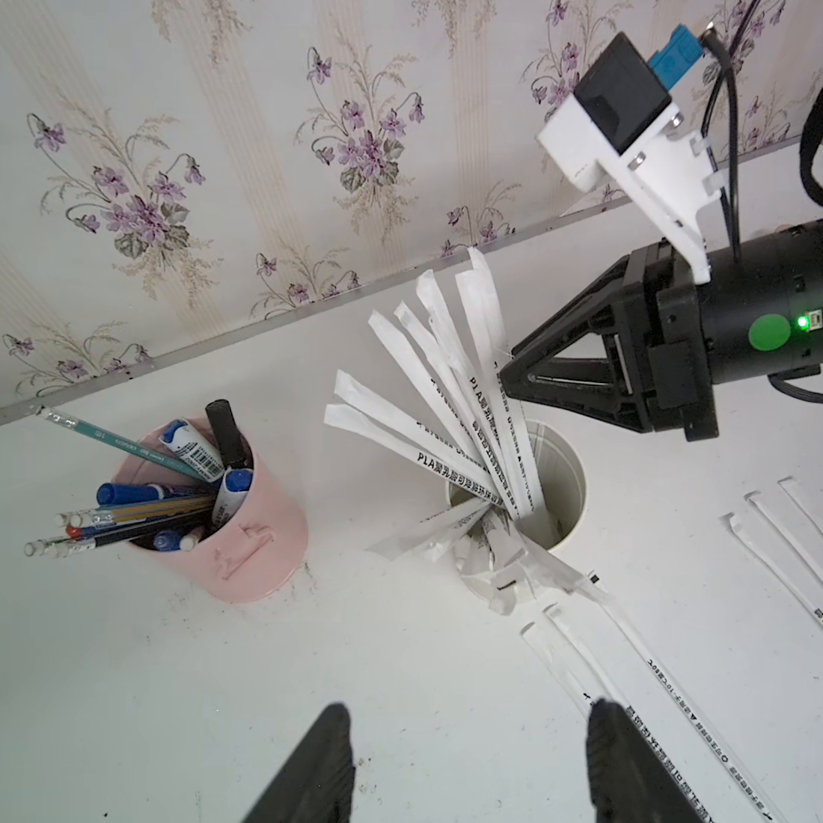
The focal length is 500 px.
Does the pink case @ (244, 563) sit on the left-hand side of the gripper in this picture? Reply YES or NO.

YES.

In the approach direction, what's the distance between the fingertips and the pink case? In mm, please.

211

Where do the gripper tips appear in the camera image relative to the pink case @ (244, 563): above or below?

Below.

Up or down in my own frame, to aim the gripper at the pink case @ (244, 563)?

down

